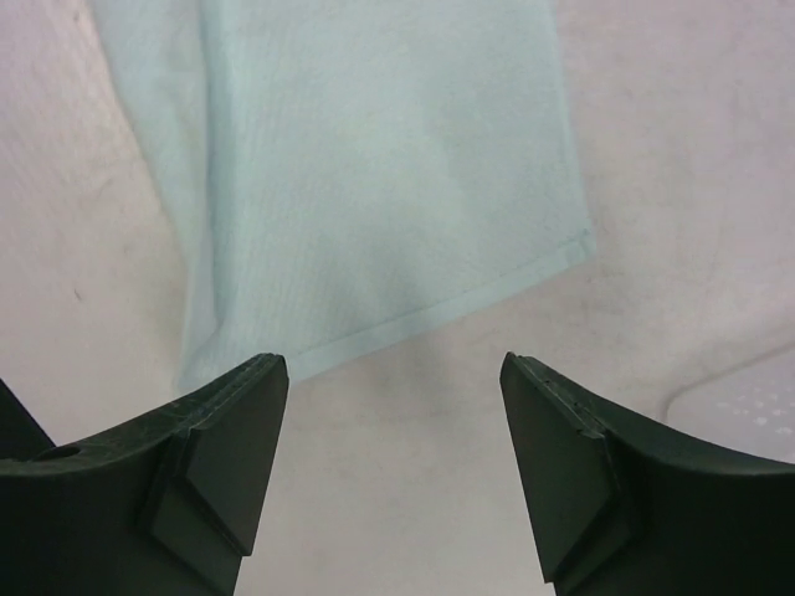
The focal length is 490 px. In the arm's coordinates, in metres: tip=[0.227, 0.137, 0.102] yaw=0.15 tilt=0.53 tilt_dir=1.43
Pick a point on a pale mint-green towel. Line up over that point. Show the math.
Pale mint-green towel: pixel (363, 162)
Spot straight below the gripper: (354, 262)
Gap right in the image ≈ 0.005 m
Gap up in the image ≈ 0.049 m
Image right, in the arm's axes = (cos(yaw), sin(yaw)) = (cos(0.15), sin(0.15)) = (0.989, 0.149)
Image up, in the arm's axes = (-sin(yaw), cos(yaw)) = (-0.149, 0.989)
Move = gap right · image right + gap up · image up = 0.005 · (0.989, 0.149) + 0.049 · (-0.149, 0.989) = (-0.002, 0.049) m
Goal = tip + move = (0.227, 0.137) + (-0.002, 0.049) = (0.225, 0.186) m
Length of the move = √((-0.002)² + 0.049²) = 0.049 m
Lined up already (within 0.02 m)? 0.049 ≥ 0.02, so no
